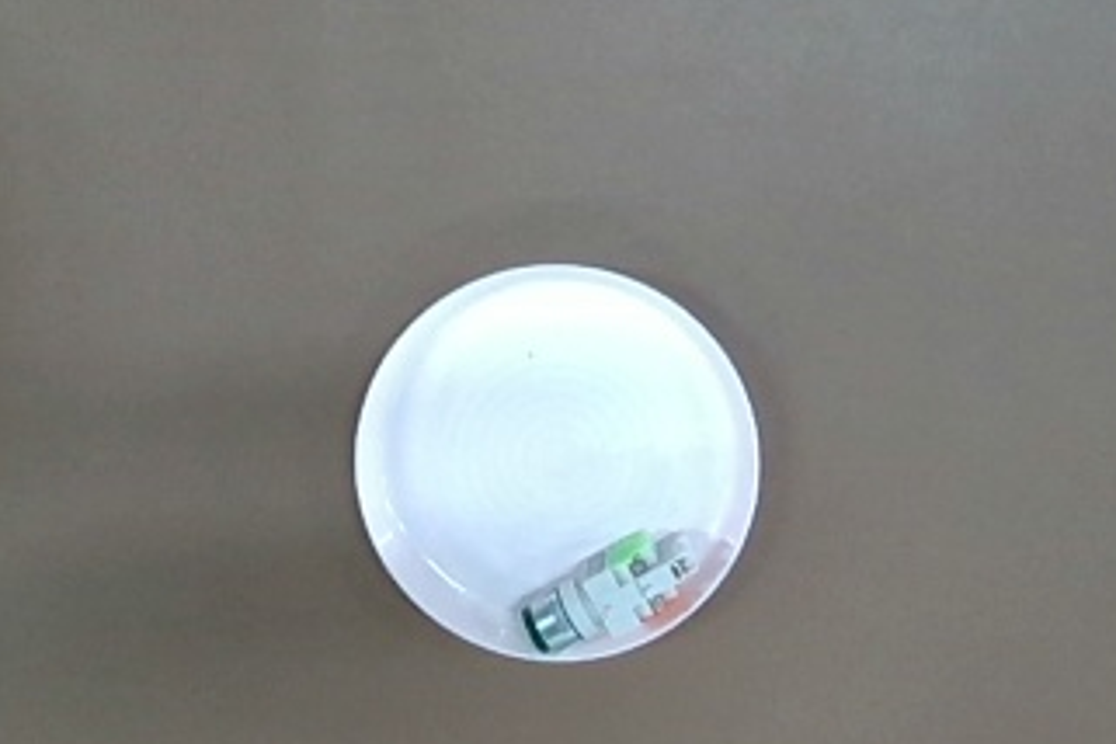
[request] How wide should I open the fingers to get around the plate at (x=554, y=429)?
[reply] 0.184 m or so.
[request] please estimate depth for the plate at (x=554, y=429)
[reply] About 0.630 m.
